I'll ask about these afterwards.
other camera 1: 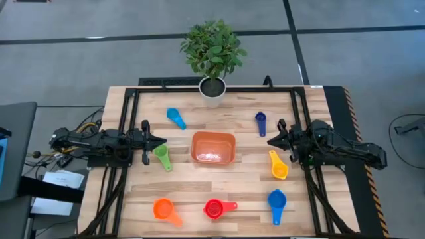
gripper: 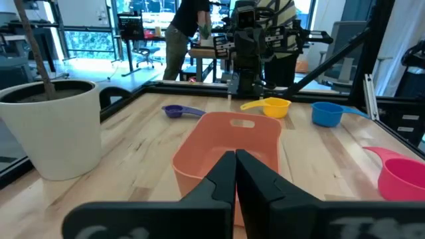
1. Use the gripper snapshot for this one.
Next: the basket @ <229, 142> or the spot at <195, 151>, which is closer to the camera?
Checking the basket @ <229, 142> against the spot at <195, 151>, the one with less depth is the spot at <195, 151>.
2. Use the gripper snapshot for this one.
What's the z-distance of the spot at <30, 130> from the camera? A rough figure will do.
The distance from the camera to the spot at <30, 130> is 30cm.
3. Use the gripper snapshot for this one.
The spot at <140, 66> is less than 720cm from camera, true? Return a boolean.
true
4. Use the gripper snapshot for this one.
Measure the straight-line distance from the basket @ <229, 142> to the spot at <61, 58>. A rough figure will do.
Measured point to point, the basket @ <229, 142> and the spot at <61, 58> are 548cm apart.
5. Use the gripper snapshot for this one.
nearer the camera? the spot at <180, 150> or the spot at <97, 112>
Of the spot at <97, 112> and the spot at <180, 150>, the one nearer the lens is the spot at <180, 150>.
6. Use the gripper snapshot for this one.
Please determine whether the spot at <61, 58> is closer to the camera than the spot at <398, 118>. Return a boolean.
false
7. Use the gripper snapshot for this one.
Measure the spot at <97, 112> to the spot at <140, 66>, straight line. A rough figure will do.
Measured point to point, the spot at <97, 112> and the spot at <140, 66> are 431cm apart.
